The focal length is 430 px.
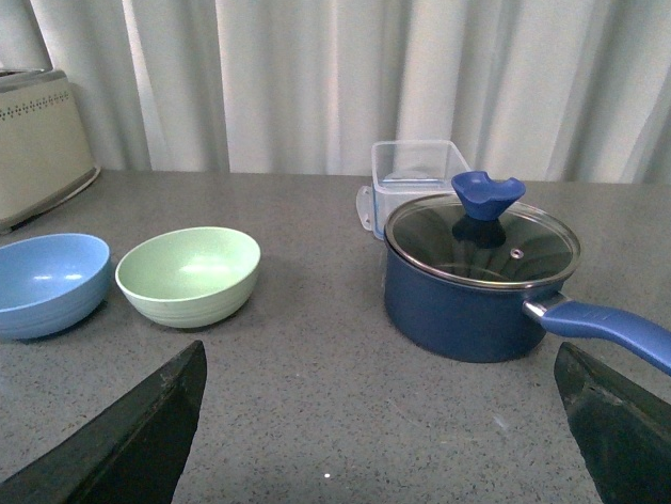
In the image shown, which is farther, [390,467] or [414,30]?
[414,30]

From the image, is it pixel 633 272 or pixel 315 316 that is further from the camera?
pixel 633 272

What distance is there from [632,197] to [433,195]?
1.449 feet

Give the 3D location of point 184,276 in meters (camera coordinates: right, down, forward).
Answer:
(-0.164, 0.026, 0.460)

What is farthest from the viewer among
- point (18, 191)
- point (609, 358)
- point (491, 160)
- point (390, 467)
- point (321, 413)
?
point (491, 160)

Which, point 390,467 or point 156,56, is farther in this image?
point 156,56

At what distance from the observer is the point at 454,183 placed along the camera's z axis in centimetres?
36.9

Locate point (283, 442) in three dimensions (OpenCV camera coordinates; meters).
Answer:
(-0.037, 0.135, 0.298)

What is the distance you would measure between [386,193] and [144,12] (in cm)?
47.6

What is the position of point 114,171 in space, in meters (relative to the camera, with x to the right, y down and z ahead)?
(-0.419, -0.153, 0.805)

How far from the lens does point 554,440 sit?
29.7 centimetres

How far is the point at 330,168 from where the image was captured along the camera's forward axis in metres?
0.779

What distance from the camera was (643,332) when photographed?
0.254 metres

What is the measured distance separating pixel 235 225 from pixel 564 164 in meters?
0.580

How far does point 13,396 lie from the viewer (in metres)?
0.337

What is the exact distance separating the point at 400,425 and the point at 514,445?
8.0cm

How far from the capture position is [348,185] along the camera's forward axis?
723mm

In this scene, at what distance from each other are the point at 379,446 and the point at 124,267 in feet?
0.914

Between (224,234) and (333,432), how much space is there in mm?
253

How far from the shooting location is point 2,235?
57.9 cm

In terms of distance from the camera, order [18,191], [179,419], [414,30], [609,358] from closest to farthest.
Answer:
[179,419] < [609,358] < [18,191] < [414,30]

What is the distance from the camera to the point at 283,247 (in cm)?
54.4

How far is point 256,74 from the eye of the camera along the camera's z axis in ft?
2.263
